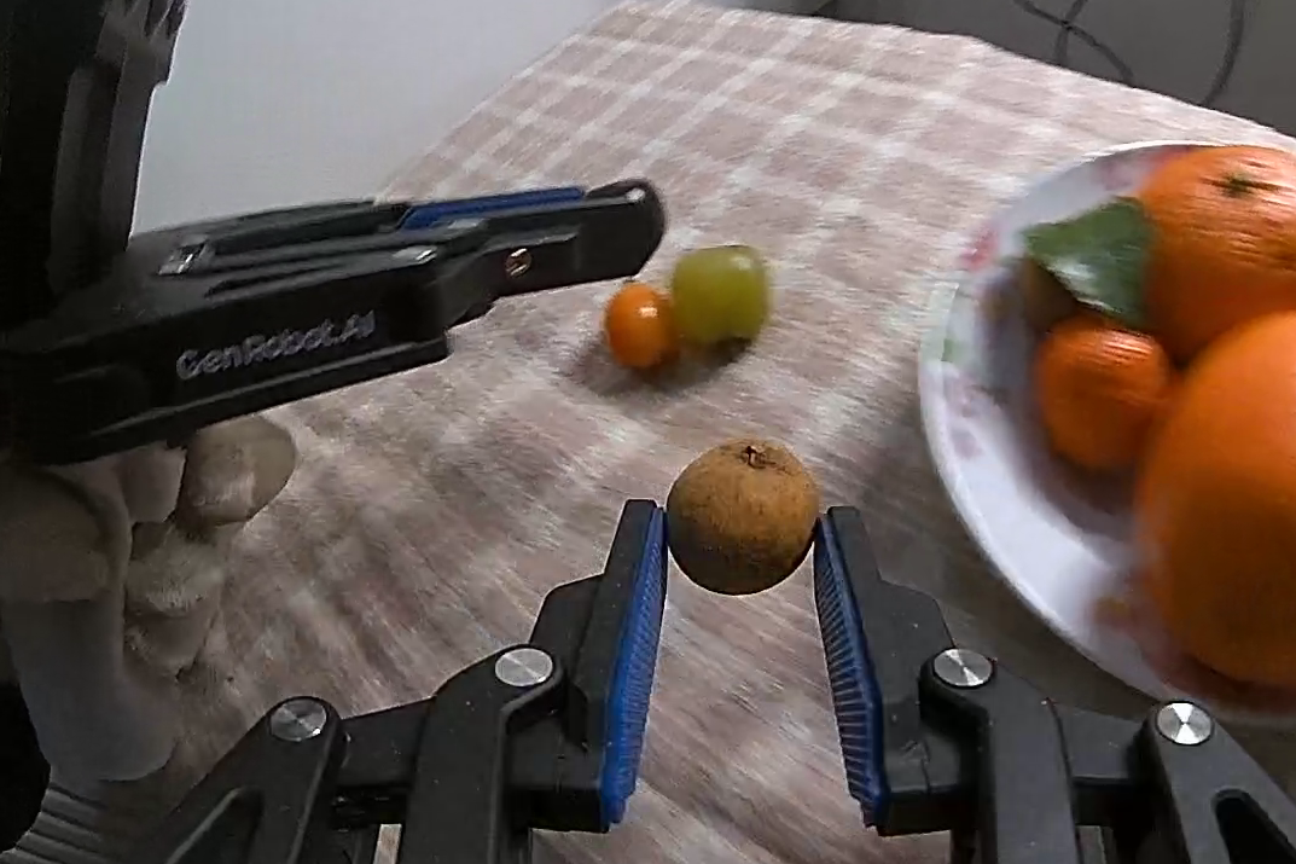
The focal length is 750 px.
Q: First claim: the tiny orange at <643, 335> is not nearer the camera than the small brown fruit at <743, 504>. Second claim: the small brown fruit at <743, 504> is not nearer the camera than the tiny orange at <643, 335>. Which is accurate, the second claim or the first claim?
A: The first claim
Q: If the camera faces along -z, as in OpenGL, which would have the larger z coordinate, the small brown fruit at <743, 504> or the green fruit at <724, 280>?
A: The small brown fruit
